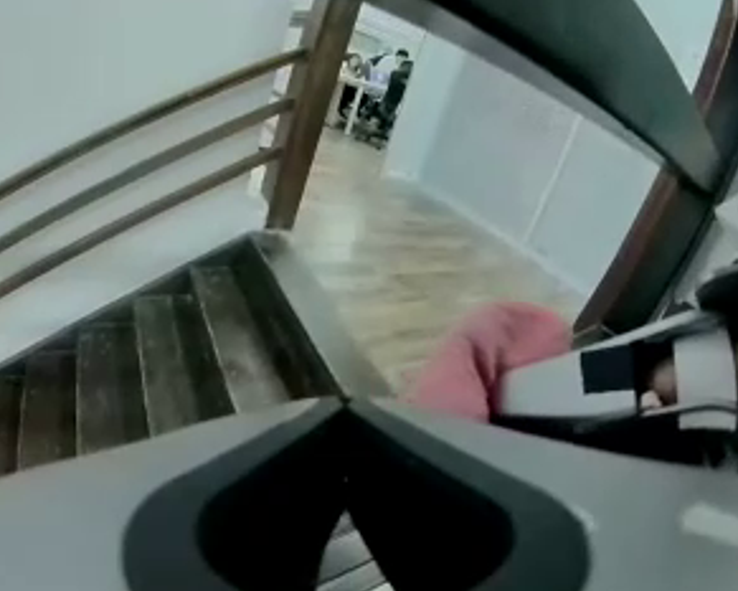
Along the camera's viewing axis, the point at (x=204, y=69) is 108.9 cm out.
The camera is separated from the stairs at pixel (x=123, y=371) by 119.1 cm.
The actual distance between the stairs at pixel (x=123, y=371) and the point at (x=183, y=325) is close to 26.6 cm.
